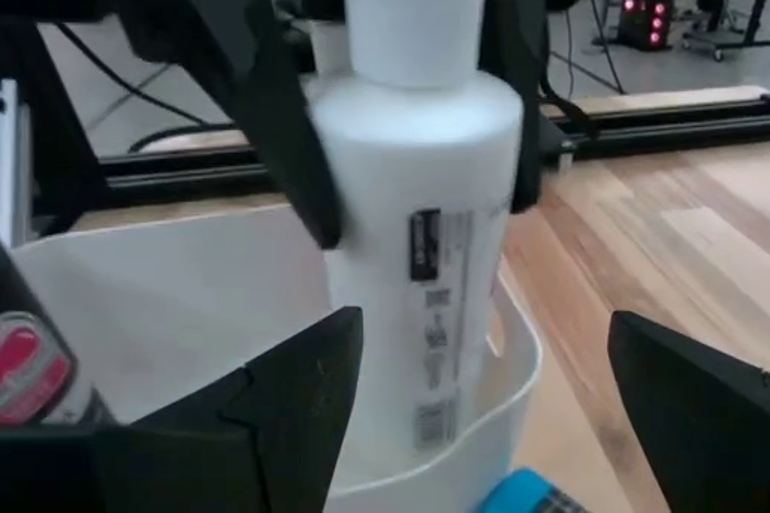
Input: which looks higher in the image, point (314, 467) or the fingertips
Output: The fingertips.
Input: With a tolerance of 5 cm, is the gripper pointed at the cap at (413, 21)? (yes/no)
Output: No.
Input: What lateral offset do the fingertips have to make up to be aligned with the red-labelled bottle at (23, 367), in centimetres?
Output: Left: 11.6 cm.
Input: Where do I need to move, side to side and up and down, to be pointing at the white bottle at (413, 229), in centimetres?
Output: Left: 1.7 cm; up: 2.2 cm.
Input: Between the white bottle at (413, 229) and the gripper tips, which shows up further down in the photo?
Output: The gripper tips.
